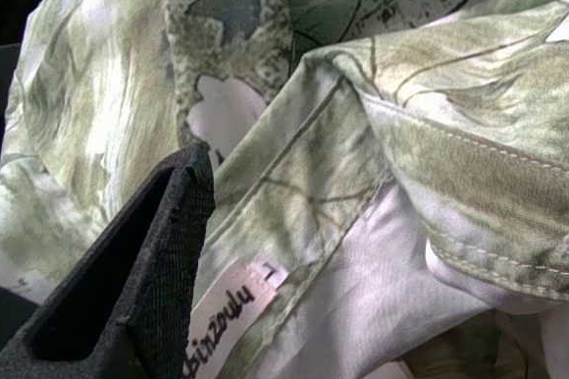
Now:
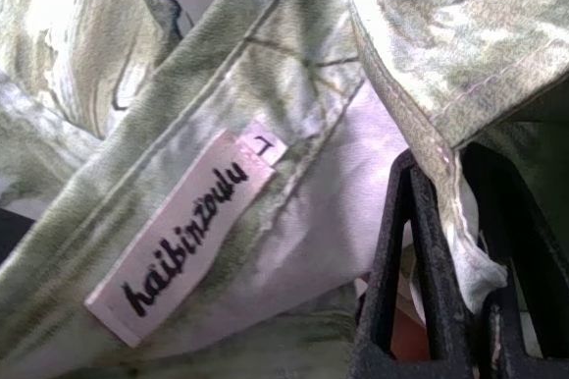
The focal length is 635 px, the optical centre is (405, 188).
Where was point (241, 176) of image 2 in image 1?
[249, 297]
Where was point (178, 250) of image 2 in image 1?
[193, 360]
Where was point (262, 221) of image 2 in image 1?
[264, 336]
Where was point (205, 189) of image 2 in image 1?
[218, 308]
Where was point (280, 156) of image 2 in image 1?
[282, 281]
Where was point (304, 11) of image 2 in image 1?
[311, 155]
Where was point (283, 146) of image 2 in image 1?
[285, 272]
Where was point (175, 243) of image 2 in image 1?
[191, 353]
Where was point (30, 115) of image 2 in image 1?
[80, 226]
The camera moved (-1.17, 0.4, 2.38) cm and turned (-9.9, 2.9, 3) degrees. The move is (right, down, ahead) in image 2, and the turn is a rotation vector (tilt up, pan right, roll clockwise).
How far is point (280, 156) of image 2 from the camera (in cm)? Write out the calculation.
Same point in image 1: (282, 281)
Lens distortion: small
With the camera's turn undone = (282, 281) rotated by (9.9, -2.9, -3) degrees = (252, 178)
Shift in x = 252 - 280 = -28 px
Pixels from centre = 252 - 405 = -153 px
Depth = (focal length * move right - pixels from centre * move ahead) / shift = (635 * (-1.17) - (-153) * 2.38) / (-28) = (-742.95 - (-364.14)) / (-28) = -378.81 / (-28) = 13.5 cm
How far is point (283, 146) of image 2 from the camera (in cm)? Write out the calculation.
Same point in image 1: (285, 272)
Lens distortion: small
With the camera's turn undone = (285, 272) rotated by (9.9, -2.9, -3) degrees = (254, 169)
Shift in x = 254 - 283 = -29 px
Pixels from centre = 254 - 405 = -151 px
Depth = (focal length * move right - pixels from centre * move ahead) / shift = (635 * (-1.17) - (-151) * 2.38) / (-29) = (-742.95 - (-359.38)) / (-29) = -383.57 / (-29) = 13.2 cm
